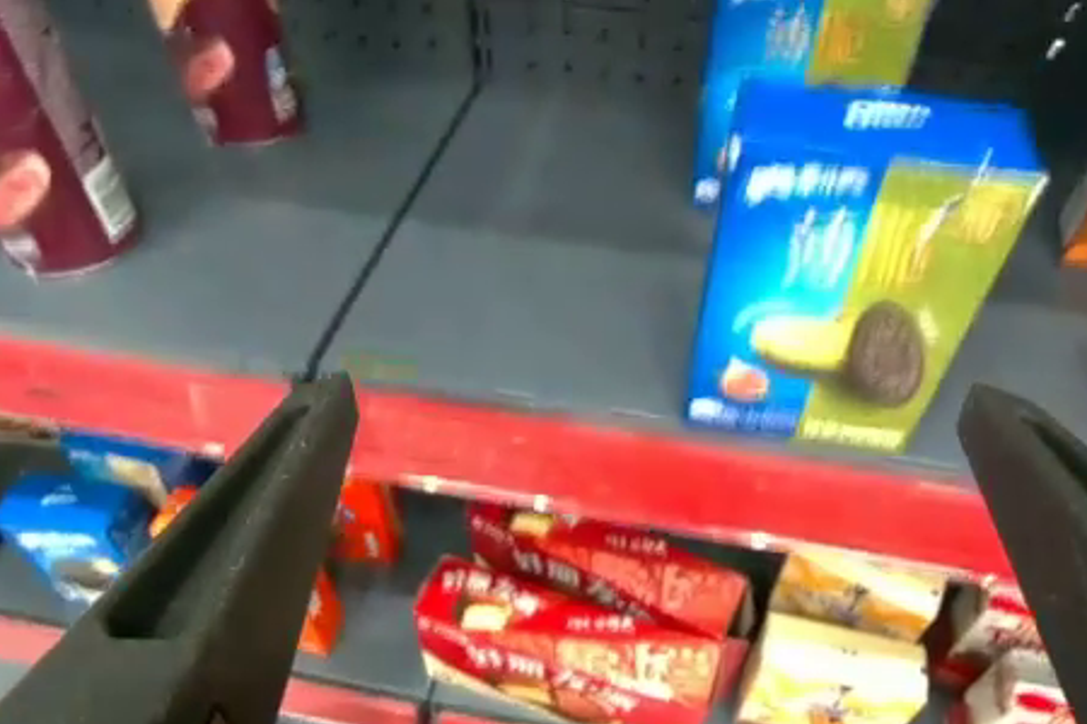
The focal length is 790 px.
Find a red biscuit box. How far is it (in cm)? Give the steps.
Location: (614, 672)
Edges: (416, 609), (708, 705)
Apparent size = sqrt((708 - 416)**2 + (705 - 609)**2) = 307 px
Real size ~ 22.9 cm
Distance = focal length * real size / apparent size = 790 * 22.9 / 307 = 58.9 cm
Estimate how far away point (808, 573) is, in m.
0.628
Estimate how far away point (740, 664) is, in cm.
66.7
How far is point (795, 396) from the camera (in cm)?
31.8
